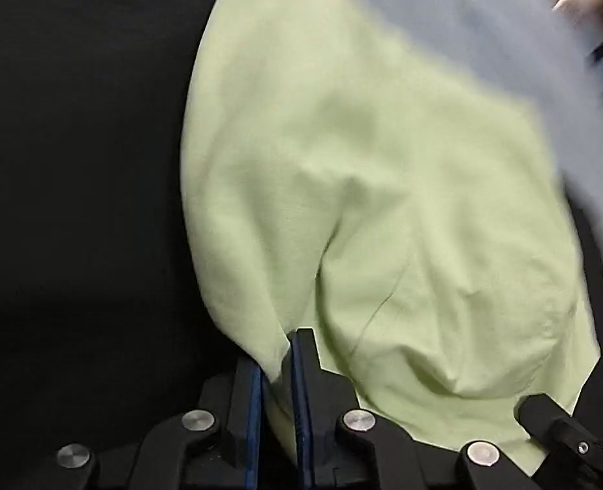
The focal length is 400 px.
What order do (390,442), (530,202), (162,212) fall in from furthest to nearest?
(530,202), (162,212), (390,442)

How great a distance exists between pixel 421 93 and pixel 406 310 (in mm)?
111

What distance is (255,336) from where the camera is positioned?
0.100 meters

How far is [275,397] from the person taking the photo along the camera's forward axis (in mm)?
101

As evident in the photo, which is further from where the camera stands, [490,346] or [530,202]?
[530,202]

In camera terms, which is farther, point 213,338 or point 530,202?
point 530,202

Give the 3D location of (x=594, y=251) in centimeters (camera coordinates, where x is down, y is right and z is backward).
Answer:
(0.7, 27.7, -30.1)

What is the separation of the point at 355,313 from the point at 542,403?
112 mm

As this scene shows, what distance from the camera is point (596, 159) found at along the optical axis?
0.437 metres

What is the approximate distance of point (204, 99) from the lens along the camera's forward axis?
113 mm

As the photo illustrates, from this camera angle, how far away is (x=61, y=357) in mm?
101

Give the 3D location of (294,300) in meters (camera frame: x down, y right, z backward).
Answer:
(0.016, -0.002, -0.111)

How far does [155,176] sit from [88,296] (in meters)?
0.049

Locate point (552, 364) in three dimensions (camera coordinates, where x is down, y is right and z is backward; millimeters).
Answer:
(60, 128, -166)

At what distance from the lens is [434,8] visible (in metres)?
0.304

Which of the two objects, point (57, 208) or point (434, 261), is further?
point (434, 261)

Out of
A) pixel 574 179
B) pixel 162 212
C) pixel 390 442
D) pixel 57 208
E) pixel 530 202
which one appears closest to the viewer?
pixel 390 442

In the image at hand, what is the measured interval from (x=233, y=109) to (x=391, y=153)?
0.071 m

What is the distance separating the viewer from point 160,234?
12.9 centimetres

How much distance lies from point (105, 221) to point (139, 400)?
2.33 inches

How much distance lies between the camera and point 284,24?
13.2 cm

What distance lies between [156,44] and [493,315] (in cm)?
18.1

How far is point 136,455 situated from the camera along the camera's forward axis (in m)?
0.061
